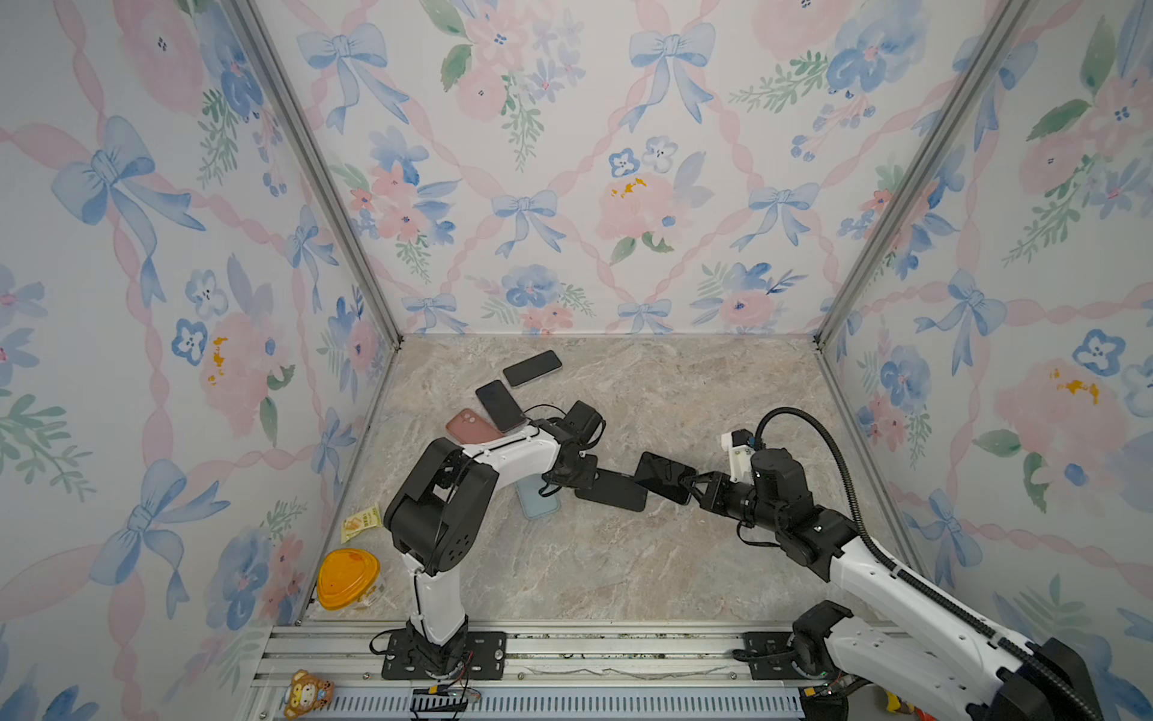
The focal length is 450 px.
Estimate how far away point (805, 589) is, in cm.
82.9
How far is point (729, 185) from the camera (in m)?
0.947
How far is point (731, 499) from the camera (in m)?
0.713
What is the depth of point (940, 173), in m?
0.871
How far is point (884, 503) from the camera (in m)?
0.957
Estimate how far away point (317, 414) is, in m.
0.917
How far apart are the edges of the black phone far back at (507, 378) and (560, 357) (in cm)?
14.8
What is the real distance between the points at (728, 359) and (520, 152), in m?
0.710
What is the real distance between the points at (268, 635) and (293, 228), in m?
0.735
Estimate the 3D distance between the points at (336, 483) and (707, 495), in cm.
79.5
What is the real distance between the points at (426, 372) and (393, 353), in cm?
17.0
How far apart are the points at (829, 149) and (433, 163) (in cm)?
79.0
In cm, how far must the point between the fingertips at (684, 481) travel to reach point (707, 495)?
9.5
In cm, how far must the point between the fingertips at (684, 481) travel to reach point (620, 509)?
17.6
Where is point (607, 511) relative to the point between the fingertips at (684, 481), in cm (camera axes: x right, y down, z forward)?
-13.6, 8.3, 10.3
